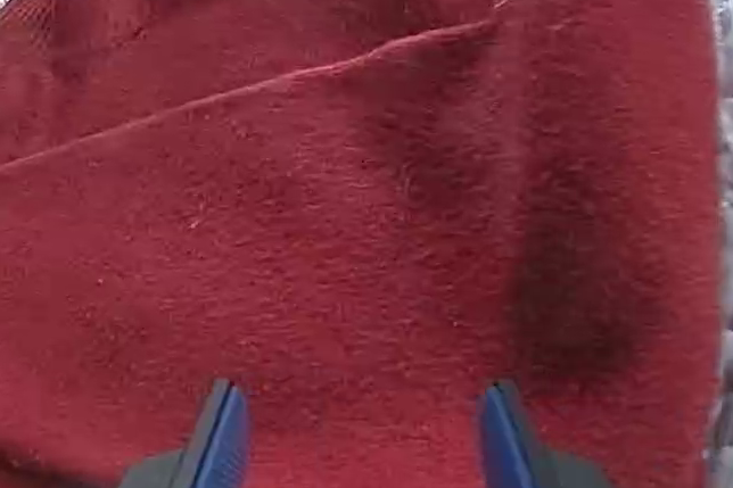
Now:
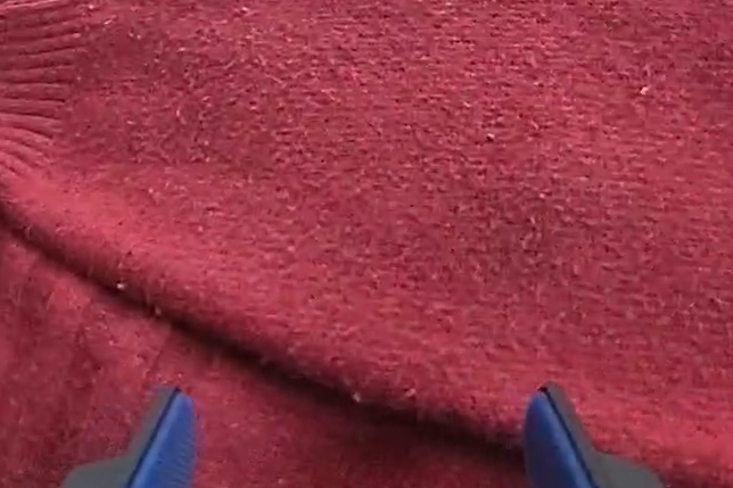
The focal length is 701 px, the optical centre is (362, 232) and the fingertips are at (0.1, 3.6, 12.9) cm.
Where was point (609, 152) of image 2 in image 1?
[165, 277]
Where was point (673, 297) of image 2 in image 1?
[189, 378]
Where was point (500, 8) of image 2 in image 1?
[119, 181]
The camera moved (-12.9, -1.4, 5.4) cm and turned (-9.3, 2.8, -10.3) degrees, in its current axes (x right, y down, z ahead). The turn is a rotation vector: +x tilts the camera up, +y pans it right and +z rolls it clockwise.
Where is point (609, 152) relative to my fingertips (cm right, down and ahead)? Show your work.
Same point in image 1: (165, 277)
Lens distortion: small
With the camera's turn undone = (165, 277) rotated by (9.3, -2.8, 10.3) degrees = (131, 123)
Shift in x = 131 - 609 = -478 px
Pixels from centre = 131 - 362 = -231 px
Depth = (focal length · move right - pixels from centre · move ahead) / shift = (701 · (-12.9) - (-231) · 5.4) / (-478) = (-9042.9 - (-1247.4)) / (-478) = -7795.5 / (-478) = 16.3 cm
Right of the camera ≈ 6.0 cm
Down from the camera ≈ -2.0 cm
From the fingertips = (right, down, depth) - fingertips = (6.0, -2.0, 16.3) - (0.1, 3.6, 12.9) = (5.9, -5.6, 3.4) cm
If I closed now, would that point be between the fingertips? no
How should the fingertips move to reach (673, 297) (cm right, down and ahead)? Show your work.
Same point in image 1: (189, 378)
Lens distortion: noticeable, but triangulation still works here
With the camera's turn undone = (189, 378) rotated by (9.3, -2.8, 10.3) degrees = (142, 228)
Shift in x = 142 - 673 = -531 px
Pixels from centre = 142 - 362 = -220 px
Depth = (focal length · move right - pixels from centre · move ahead) / shift = (701 · (-12.9) - (-220) · 5.4) / (-531) = (-9042.9 - (-1188)) / (-531) = -7854.9 / (-531) = 14.8 cm
Right of the camera ≈ 7.1 cm
Down from the camera ≈ 1.5 cm
From the fingertips = (right, down, depth) - fingertips = (7.1, 1.5, 14.8) - (0.1, 3.6, 12.9) = (7.0, -2.1, 1.9) cm
If I closed now, would that point be between the fingertips? no
